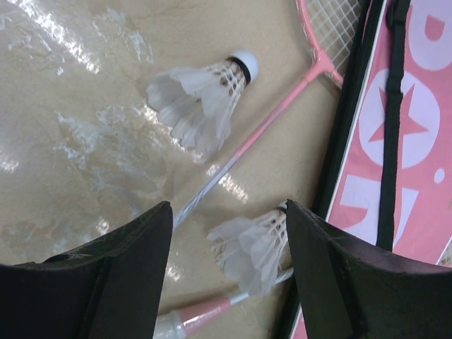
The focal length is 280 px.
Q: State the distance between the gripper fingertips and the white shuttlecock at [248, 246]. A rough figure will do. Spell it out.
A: seven centimetres
